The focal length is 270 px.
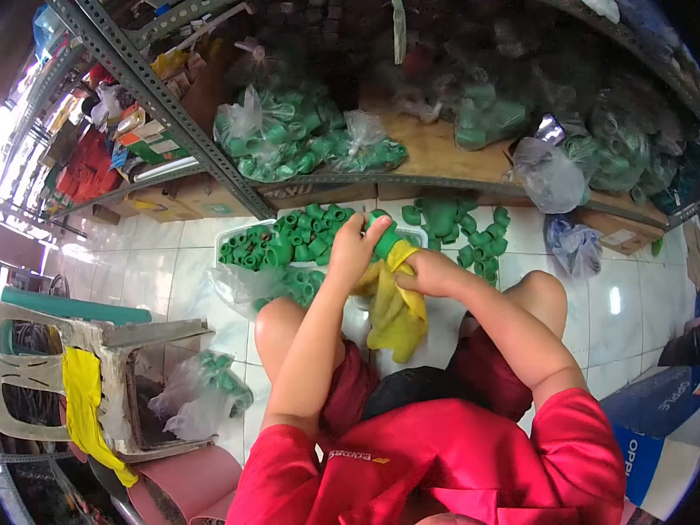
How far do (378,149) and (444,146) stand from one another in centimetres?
19.2

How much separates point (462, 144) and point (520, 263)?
1.587 feet

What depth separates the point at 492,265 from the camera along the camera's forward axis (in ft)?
2.46

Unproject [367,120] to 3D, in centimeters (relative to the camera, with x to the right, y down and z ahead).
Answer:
(4.2, -32.3, 55.2)

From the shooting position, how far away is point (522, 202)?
78.7cm

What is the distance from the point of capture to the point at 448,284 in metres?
0.36

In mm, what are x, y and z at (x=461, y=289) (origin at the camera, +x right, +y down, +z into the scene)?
(155, 36, 349)

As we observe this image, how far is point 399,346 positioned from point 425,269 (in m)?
0.24

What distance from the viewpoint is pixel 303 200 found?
0.81 meters

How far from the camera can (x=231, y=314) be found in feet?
2.97

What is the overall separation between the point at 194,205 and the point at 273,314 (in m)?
0.76

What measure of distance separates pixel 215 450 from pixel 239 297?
73.3 cm

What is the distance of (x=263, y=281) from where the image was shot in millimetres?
651

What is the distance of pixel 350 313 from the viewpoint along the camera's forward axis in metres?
0.79

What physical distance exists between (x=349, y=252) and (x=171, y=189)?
2.592ft

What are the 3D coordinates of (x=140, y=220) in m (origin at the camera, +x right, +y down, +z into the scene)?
(-1.123, -0.239, 1.114)

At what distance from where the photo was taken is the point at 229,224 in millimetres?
1012

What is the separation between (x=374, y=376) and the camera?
18.34 inches
